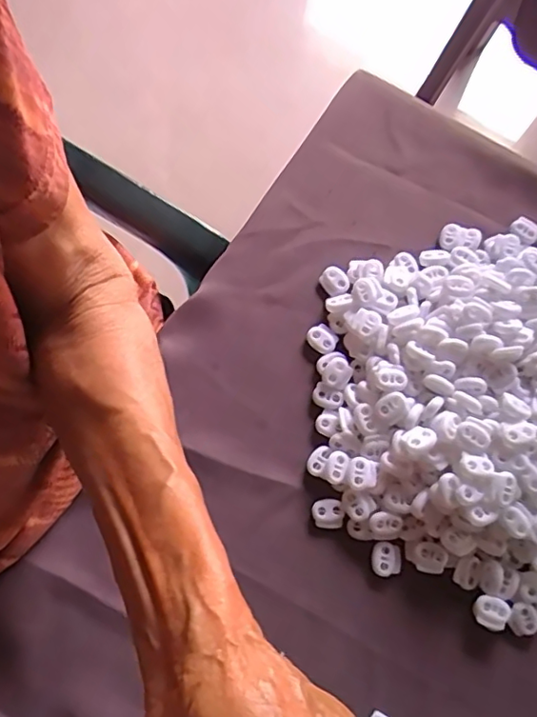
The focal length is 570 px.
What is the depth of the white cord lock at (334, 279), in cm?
43.0
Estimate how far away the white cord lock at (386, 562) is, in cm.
38.2
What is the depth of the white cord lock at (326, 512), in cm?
38.3
